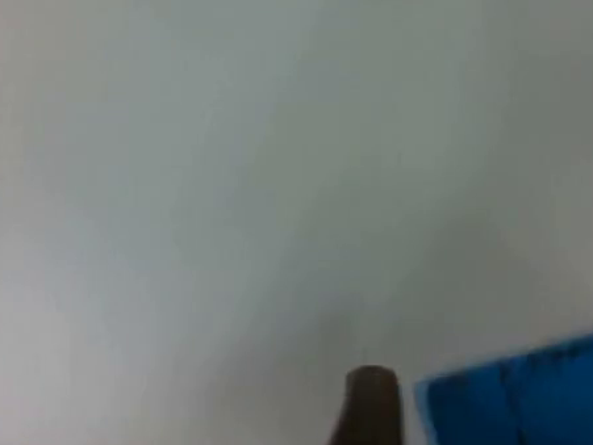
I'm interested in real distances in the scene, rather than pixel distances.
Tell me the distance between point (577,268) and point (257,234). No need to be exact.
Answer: 0.08 m
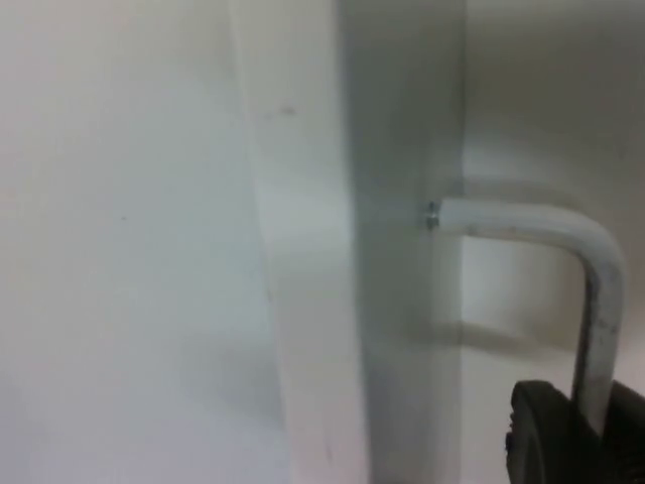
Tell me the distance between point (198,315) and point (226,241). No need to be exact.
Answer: 0.03 m
